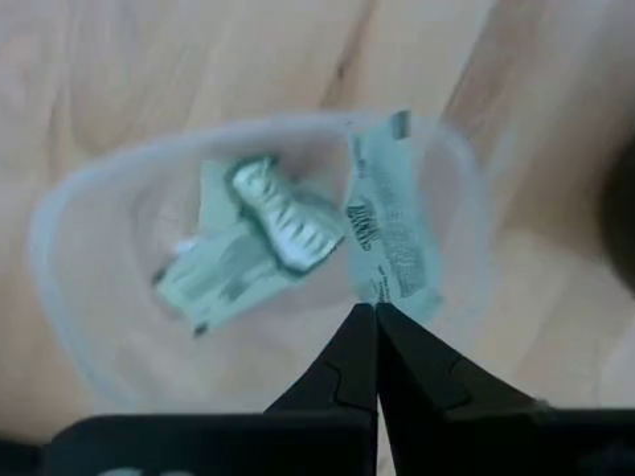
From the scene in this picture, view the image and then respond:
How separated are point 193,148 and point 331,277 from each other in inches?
3.18

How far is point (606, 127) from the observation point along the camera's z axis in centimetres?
18.2

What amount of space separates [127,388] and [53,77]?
0.466 feet

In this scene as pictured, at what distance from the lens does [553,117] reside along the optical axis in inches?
7.06

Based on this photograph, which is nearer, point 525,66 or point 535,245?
point 525,66

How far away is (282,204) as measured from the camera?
6.63 inches

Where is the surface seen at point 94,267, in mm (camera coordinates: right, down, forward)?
(-97, 13, 188)

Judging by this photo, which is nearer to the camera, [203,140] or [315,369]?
[315,369]

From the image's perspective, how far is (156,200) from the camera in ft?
0.589

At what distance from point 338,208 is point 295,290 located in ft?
0.144

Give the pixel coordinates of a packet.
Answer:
(386, 217)

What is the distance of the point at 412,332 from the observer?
86mm

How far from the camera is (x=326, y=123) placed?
6.86 inches

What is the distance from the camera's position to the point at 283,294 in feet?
0.647

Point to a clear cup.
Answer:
(77, 238)

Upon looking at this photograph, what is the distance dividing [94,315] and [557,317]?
224mm

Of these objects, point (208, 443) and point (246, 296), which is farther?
point (246, 296)

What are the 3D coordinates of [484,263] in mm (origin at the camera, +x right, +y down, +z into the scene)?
(79, 12, 200)

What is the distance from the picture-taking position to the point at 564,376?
0.742 ft
